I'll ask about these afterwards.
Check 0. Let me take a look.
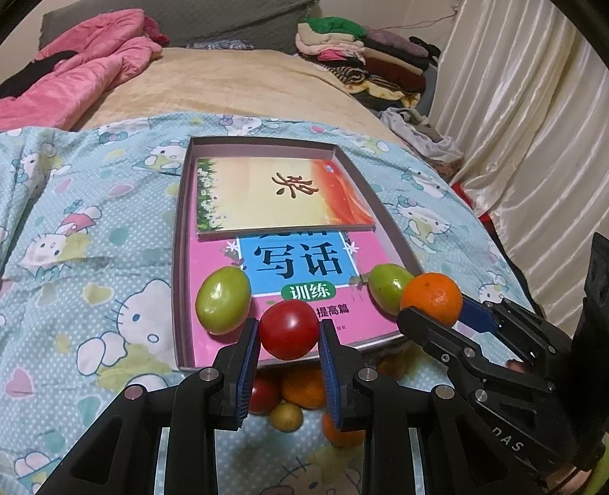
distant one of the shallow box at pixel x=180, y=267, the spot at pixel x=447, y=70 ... spot at pixel x=447, y=70
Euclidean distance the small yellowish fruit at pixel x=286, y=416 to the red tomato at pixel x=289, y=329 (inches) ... 4
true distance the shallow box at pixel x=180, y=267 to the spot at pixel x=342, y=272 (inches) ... 6
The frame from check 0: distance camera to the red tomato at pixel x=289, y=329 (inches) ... 4
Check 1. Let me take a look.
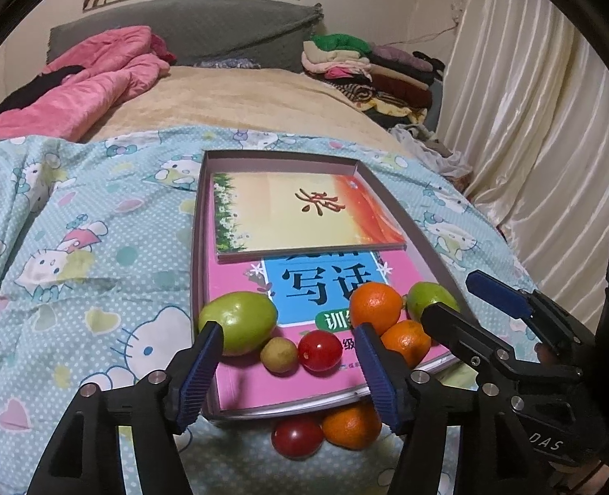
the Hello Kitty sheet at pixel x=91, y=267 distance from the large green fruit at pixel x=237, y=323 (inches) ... 6
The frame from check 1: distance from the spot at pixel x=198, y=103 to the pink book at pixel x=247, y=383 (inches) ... 27
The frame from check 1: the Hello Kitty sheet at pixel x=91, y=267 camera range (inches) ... 6
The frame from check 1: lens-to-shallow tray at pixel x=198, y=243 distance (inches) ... 8
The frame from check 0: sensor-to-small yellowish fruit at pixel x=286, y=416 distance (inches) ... 6
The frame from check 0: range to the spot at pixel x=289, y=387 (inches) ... 6
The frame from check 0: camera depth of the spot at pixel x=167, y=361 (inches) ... 6
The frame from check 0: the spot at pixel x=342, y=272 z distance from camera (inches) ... 10
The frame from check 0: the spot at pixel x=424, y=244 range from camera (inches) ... 13
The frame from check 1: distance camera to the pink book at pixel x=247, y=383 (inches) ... 6
